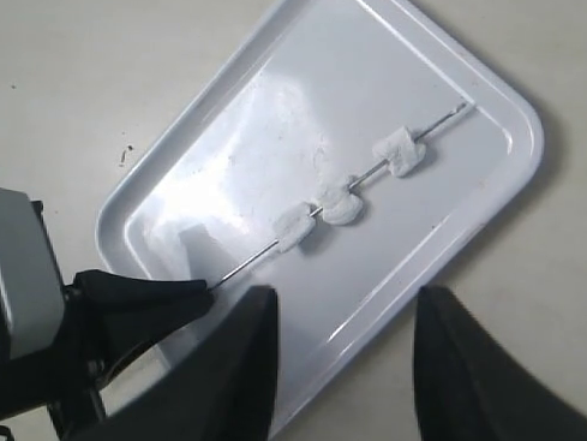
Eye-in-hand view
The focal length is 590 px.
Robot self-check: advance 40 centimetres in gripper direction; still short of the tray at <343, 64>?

No

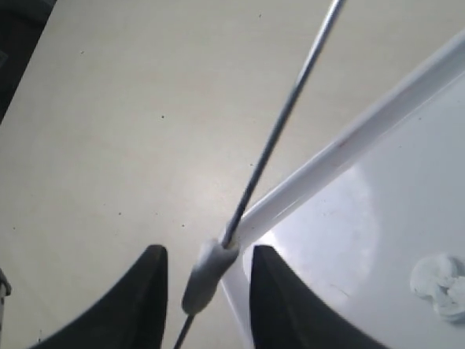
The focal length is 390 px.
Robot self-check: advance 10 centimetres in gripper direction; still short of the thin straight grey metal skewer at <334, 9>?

Yes

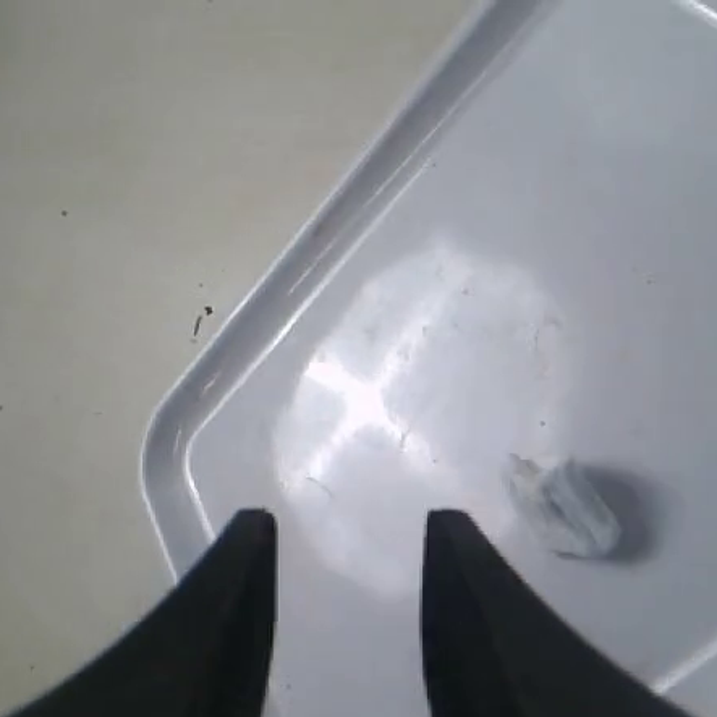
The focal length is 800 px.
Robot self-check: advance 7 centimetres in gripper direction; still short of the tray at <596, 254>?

Yes

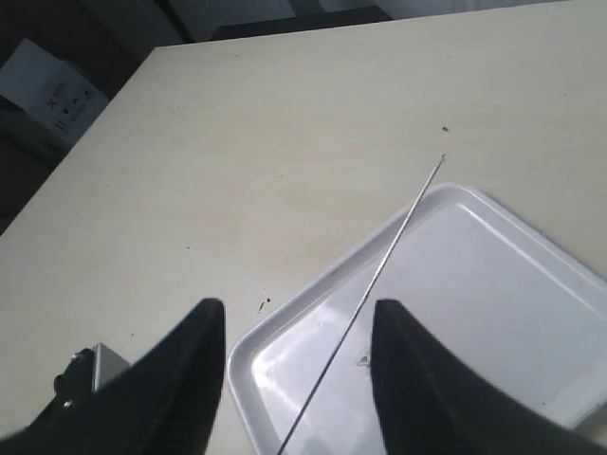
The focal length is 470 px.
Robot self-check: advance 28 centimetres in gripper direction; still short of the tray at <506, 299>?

No

